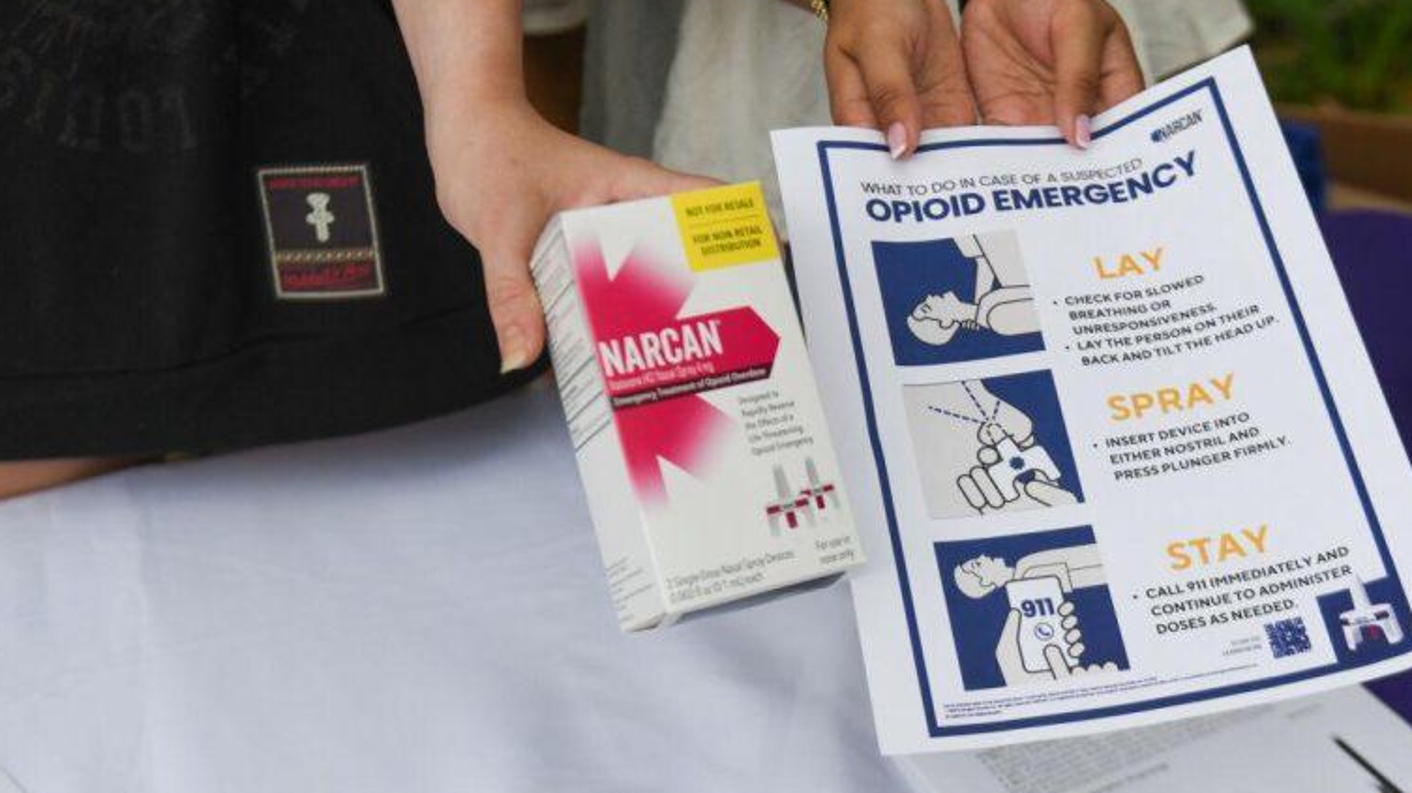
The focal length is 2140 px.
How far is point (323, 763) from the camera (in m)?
0.836
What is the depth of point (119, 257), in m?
0.929
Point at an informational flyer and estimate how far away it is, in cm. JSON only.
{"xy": [1105, 420], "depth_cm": 77.0}
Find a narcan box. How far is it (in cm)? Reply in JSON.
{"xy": [692, 403], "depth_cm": 68.6}
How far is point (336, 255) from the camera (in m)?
0.958
